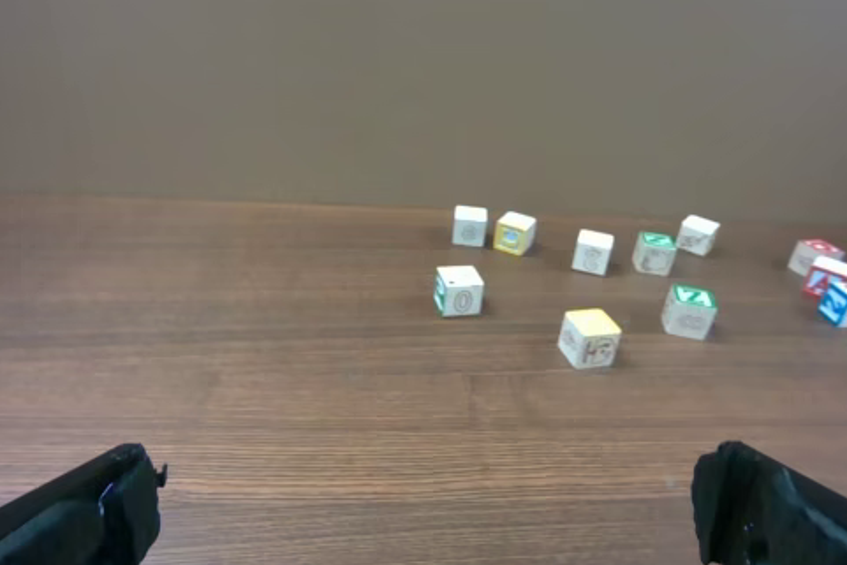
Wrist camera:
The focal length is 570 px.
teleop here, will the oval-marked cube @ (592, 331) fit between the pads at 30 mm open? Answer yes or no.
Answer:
No.
